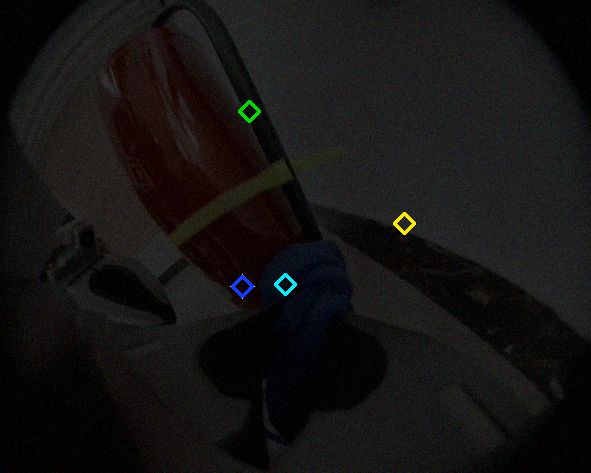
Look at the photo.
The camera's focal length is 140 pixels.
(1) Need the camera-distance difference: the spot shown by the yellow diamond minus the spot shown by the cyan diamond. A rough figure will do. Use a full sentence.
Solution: How much farther the spot shown by the yellow diamond is than the spot shown by the cyan diamond from the camera: 50 mm.
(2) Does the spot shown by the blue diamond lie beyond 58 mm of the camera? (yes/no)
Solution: Yes.
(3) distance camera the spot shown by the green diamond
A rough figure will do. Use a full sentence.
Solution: The spot shown by the green diamond lies at roughly 81 mm from the camera.
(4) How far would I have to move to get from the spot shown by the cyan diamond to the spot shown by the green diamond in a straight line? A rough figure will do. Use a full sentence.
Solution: As the crow flies, the spot shown by the cyan diamond to the spot shown by the green diamond is 129 mm.
